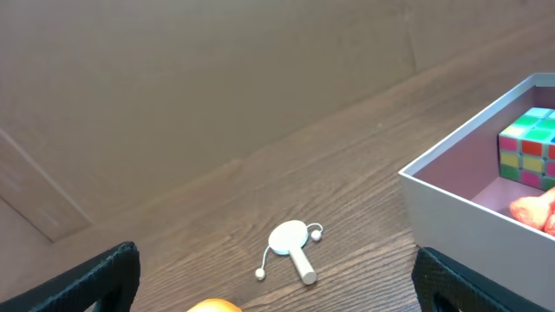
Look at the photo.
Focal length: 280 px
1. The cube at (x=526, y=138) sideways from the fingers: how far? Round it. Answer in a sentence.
Laterally, the cube at (x=526, y=138) lies away from the gripper tips by 23 centimeters right.
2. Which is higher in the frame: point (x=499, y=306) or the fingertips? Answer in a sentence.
In the frame, the fingertips appear higher than point (x=499, y=306).
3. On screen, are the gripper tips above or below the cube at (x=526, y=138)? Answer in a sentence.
The gripper tips appear below the cube at (x=526, y=138) in the image.
